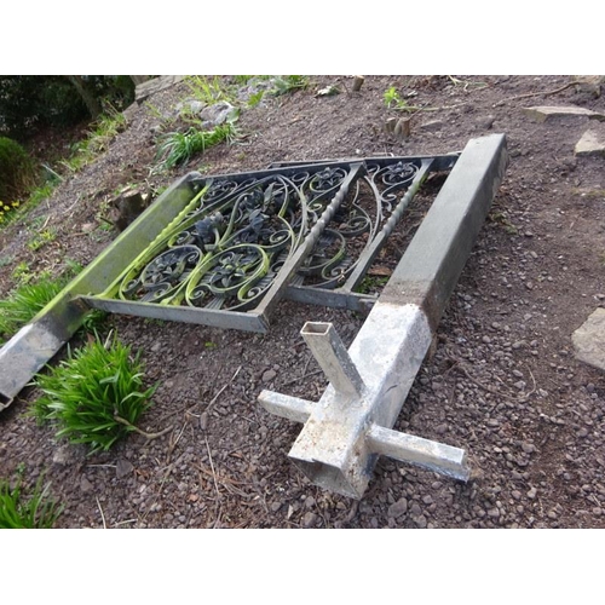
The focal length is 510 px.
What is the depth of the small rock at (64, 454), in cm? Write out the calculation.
Opposite edges: (52, 454), (73, 454)
Physical span ≈ 9.9 cm
Apparent span = 73 - 52 = 21 px
Distance = focal length * physical span / apparent span = 510 * 9.9 / 21 = 240.4 cm
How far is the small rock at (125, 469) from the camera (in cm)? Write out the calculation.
Opposite edges: (121, 458), (121, 478)
Physical span ≈ 8.9 cm
Apparent span = 478 - 458 = 20 px
Distance = focal length * physical span / apparent span = 510 * 8.9 / 20 = 226.9 cm
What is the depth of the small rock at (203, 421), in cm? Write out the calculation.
Opposite edges: (204, 411), (204, 430)
Physical span ≈ 8.7 cm
Apparent span = 430 - 411 = 19 px
Distance = focal length * physical span / apparent span = 510 * 8.7 / 19 = 233.5 cm
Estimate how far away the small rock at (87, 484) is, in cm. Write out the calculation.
Opposite edges: (83, 474), (83, 492)
Physical span ≈ 7.9 cm
Apparent span = 492 - 474 = 18 px
Distance = focal length * physical span / apparent span = 510 * 7.9 / 18 = 223.8 cm
